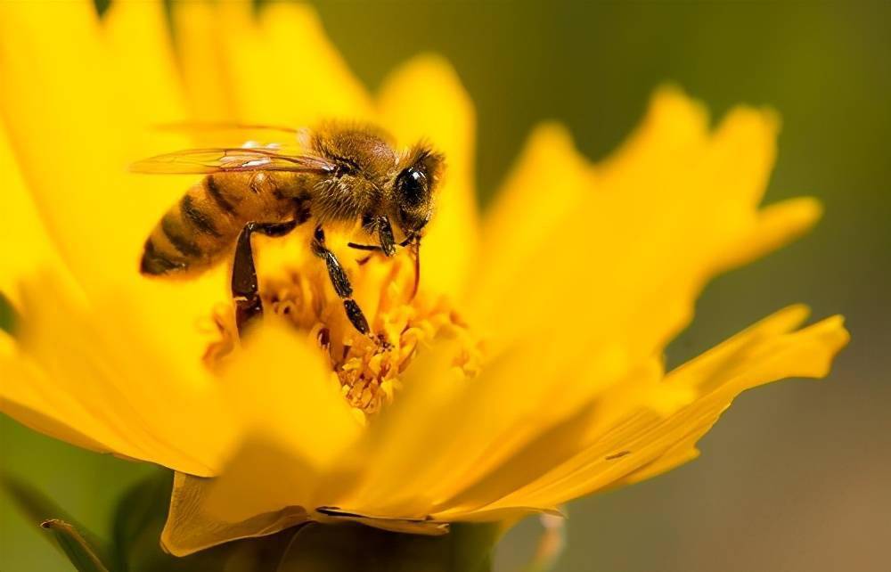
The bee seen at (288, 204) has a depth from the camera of three inches.
